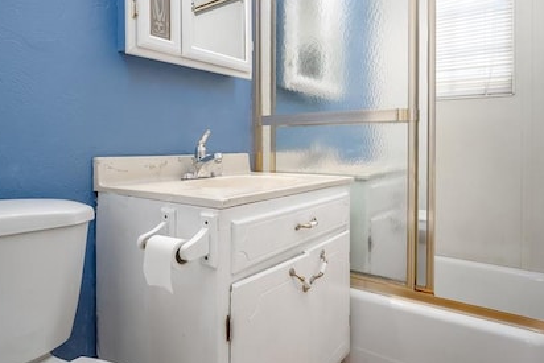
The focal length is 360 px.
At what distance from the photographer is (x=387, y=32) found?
1.45 meters

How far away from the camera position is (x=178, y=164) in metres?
1.38

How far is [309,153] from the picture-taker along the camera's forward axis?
171cm

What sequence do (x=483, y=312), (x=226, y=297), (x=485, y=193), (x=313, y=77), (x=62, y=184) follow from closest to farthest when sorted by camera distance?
1. (x=226, y=297)
2. (x=62, y=184)
3. (x=483, y=312)
4. (x=313, y=77)
5. (x=485, y=193)

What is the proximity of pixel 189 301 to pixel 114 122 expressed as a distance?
2.12ft

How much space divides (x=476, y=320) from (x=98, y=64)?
1.52 m

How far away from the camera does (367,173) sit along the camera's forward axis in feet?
5.08

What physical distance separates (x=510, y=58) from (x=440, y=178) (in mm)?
698

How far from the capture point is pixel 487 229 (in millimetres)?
1986

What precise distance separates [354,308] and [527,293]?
97cm

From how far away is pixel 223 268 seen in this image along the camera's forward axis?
877mm

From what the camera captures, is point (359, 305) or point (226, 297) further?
point (359, 305)

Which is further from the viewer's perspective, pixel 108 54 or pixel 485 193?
pixel 485 193

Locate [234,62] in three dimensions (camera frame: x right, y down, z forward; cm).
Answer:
(-16, -51, 149)

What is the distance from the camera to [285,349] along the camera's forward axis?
1.10 meters

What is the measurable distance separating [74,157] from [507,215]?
2.01m

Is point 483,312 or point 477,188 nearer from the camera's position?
point 483,312

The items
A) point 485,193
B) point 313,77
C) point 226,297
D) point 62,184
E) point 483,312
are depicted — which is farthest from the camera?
point 485,193

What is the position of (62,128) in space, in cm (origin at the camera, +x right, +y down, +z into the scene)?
(-63, -16, 105)

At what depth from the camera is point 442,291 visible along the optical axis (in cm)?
193

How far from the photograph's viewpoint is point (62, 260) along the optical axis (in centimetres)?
87

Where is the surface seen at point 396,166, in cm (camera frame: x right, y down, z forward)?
(49, -6, 147)

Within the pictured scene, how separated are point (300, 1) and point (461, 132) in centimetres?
112
